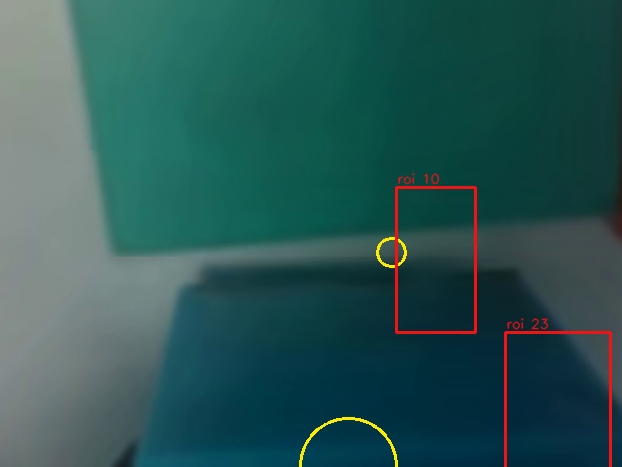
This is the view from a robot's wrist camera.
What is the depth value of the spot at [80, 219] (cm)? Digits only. 13
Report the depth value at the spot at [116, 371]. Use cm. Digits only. 13
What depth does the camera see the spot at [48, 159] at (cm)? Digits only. 12
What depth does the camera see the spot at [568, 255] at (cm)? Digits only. 13
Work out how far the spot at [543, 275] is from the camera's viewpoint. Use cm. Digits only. 13
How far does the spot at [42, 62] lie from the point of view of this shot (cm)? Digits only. 12
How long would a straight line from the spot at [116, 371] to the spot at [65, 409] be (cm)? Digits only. 1
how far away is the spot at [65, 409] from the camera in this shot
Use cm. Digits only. 14
